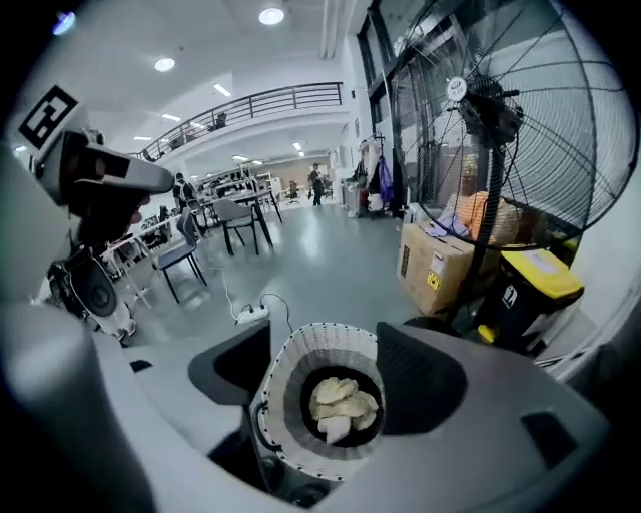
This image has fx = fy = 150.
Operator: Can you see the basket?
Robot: Yes
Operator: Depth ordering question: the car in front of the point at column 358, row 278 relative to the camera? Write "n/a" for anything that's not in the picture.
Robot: n/a
